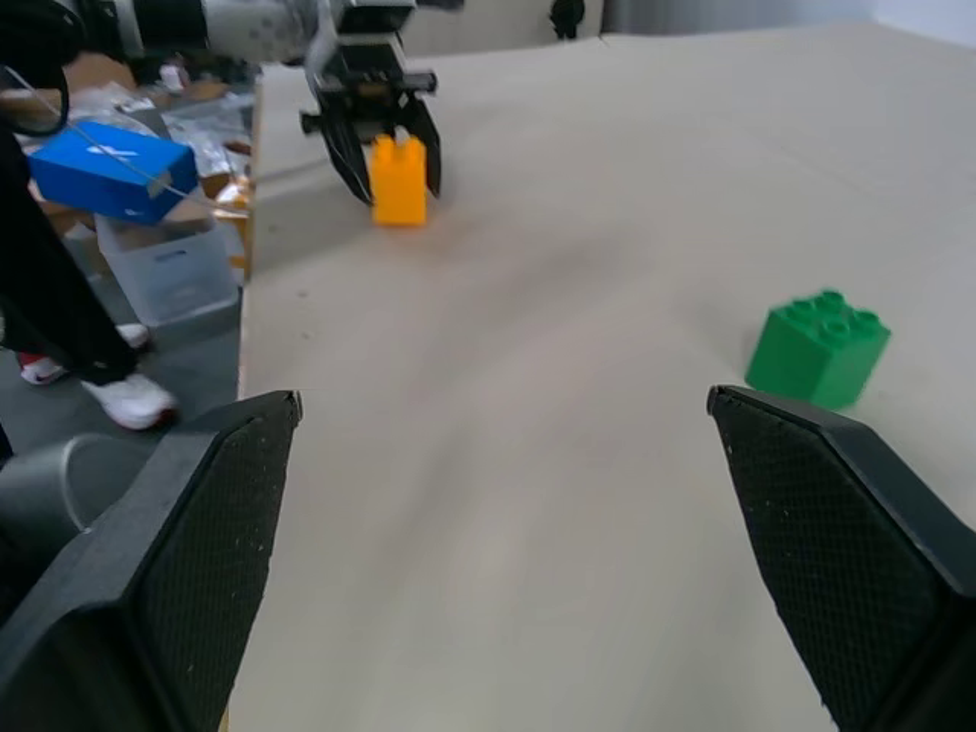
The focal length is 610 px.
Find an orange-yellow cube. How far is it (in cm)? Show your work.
Pixel: (400, 177)
Endpoints: (398, 139), (398, 226)
Size in the image = 226 - 139 = 87 px
Physical size: about 4.9 cm
Depth = focal length * physical size / size in the image = 610 * 4.9 / 87 = 34.4 cm
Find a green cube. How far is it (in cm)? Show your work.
Pixel: (819, 348)
Endpoints: (763, 328), (873, 368)
Size in the image = sqrt((873 - 763)^2 + (368 - 328)^2) = 117 px
Physical size: about 4.3 cm
Depth = focal length * physical size / size in the image = 610 * 4.3 / 117 = 22.4 cm
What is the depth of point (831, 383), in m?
0.223
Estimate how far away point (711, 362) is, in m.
0.266
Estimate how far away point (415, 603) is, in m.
0.186
